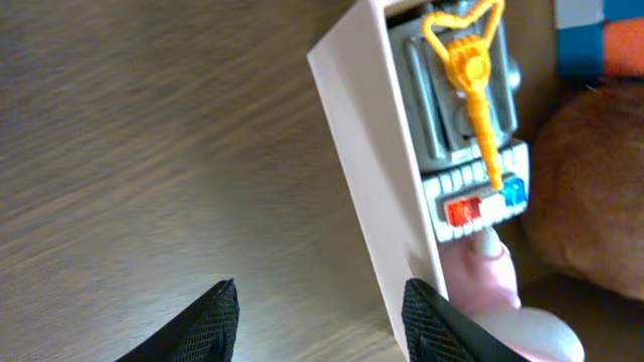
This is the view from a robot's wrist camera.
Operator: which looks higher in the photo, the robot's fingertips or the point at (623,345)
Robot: the robot's fingertips
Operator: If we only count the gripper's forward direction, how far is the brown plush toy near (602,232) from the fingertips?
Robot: approx. 46 mm
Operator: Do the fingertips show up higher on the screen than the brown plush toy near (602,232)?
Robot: no
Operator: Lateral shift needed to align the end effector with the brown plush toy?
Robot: 122 mm right
